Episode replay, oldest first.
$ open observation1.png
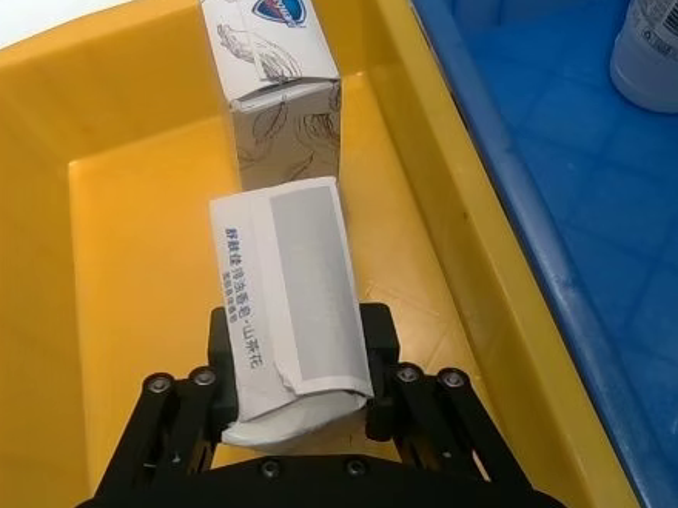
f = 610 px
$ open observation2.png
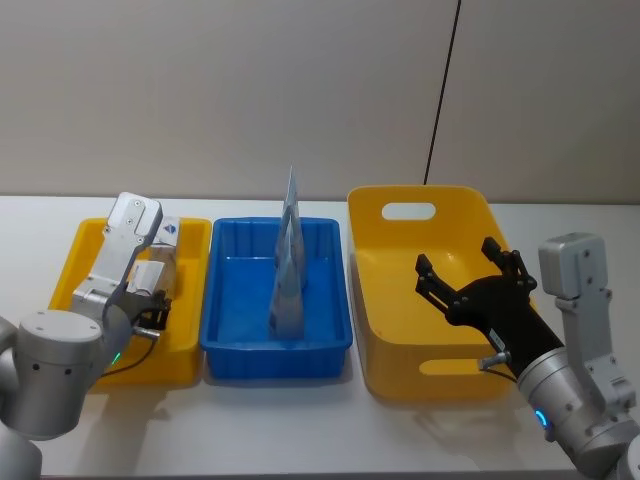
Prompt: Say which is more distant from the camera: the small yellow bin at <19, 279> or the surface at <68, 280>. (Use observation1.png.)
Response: The surface at <68, 280>

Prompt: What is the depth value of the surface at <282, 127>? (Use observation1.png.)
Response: About 19.0 centimeters

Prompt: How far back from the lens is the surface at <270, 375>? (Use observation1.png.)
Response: About 14.6 centimeters

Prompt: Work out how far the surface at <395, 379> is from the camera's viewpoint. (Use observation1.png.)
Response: About 15.1 centimeters

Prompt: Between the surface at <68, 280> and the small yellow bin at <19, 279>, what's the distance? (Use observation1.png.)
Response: About 3.8 centimeters

